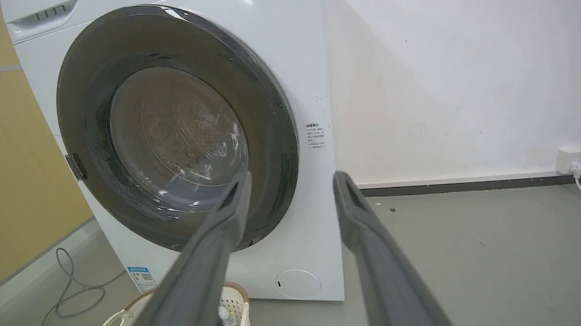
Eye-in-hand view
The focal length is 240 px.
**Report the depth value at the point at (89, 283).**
Around 81.8 cm.

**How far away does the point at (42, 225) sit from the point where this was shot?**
It's 89.9 cm away.

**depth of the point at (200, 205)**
Close to 54.1 cm.

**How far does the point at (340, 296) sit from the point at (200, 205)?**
About 41.6 cm.

